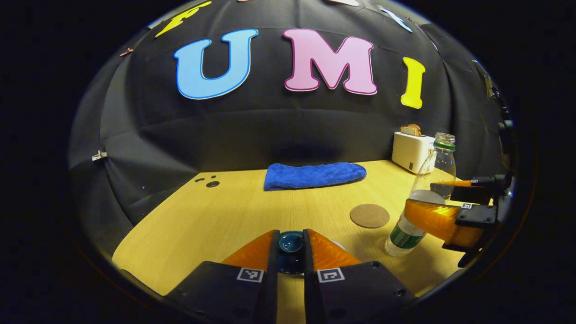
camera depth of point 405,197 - 0.323 metres
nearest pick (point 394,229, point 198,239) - point 394,229
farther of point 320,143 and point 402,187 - point 320,143
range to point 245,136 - 0.525 metres
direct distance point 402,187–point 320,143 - 0.350 metres
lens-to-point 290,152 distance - 0.570 metres
